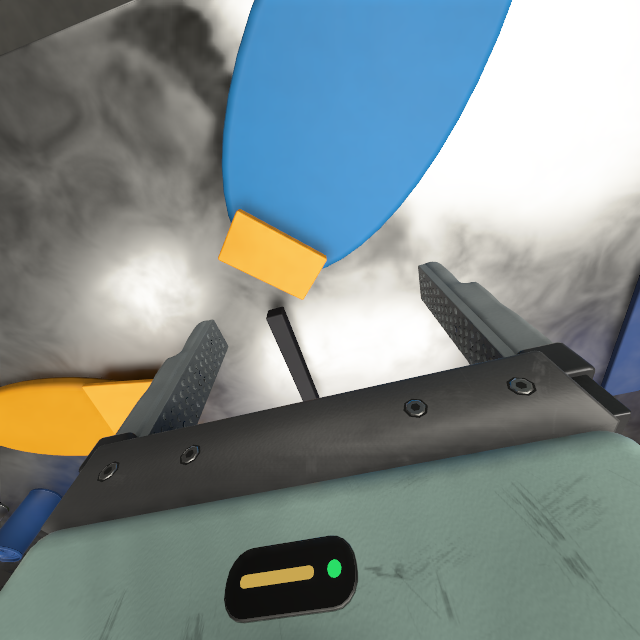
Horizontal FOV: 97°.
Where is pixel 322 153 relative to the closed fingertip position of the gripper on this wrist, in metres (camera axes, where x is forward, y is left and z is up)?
(0.076, -0.004, 0.129)

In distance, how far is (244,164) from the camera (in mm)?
231

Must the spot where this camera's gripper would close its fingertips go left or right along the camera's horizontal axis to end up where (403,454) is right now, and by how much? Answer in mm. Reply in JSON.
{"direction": "right", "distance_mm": 17}

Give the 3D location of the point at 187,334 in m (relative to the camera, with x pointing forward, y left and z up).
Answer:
(0.347, 0.164, -0.018)

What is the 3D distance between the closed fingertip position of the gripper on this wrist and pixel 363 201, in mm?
143

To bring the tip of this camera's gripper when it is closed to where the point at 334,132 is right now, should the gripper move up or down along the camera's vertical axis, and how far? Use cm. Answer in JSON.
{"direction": "up", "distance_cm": 14.2}

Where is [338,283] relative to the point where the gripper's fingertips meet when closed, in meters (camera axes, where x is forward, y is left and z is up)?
(0.165, -0.023, 0.035)

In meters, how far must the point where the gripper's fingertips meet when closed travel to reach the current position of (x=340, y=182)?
0.143

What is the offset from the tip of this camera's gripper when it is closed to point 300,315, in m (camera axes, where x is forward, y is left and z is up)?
(0.185, 0.022, -0.001)

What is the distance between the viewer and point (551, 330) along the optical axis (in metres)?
0.361

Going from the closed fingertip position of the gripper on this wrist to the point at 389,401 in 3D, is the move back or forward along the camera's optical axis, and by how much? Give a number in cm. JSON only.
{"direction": "back", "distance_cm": 9.2}

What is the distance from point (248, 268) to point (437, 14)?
0.746ft

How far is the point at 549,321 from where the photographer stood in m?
0.354

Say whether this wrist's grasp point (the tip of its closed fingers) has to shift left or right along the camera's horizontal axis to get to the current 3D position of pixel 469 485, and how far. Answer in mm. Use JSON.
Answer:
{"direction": "right", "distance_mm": 25}

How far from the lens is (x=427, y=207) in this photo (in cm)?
27.7

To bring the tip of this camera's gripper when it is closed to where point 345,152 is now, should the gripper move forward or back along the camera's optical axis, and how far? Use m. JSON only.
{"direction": "forward", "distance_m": 0.076}

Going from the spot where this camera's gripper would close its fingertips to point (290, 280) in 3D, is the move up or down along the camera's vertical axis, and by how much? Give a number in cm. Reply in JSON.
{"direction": "up", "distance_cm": 3.2}

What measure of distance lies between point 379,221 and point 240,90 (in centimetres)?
14.7

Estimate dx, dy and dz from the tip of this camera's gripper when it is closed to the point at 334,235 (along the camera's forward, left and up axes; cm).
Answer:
(11.1, -1.6, 7.3)

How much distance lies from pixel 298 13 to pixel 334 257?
0.170 m
